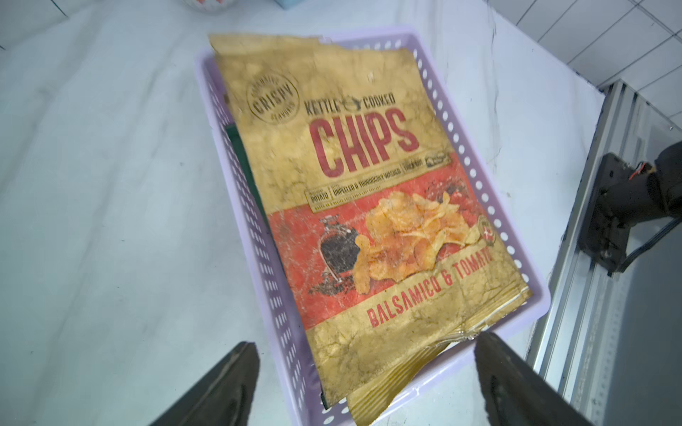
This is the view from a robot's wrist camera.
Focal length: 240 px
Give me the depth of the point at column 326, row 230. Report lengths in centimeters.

about 19.0cm

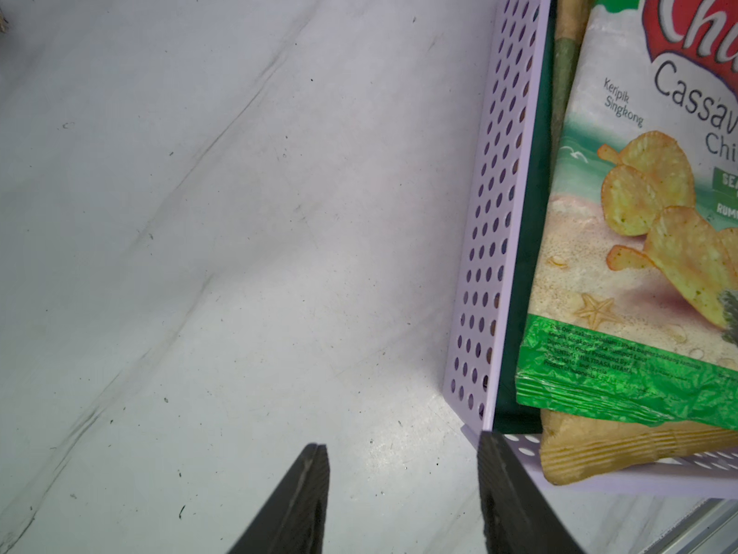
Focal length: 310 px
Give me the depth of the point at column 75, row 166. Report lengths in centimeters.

about 19.6cm

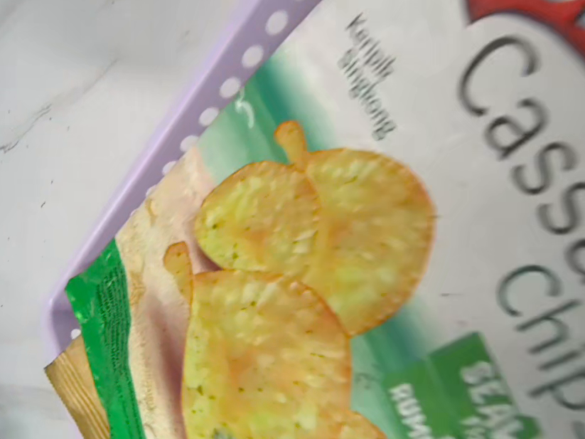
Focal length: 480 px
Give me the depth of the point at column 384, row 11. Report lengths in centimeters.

about 15.0cm

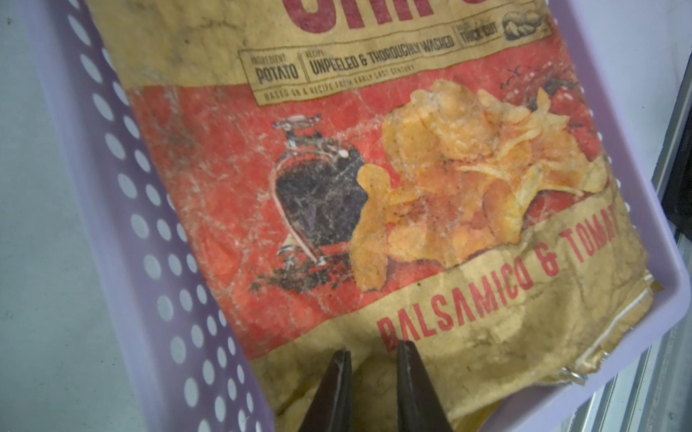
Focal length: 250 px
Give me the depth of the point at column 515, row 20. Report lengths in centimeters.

about 12.5cm

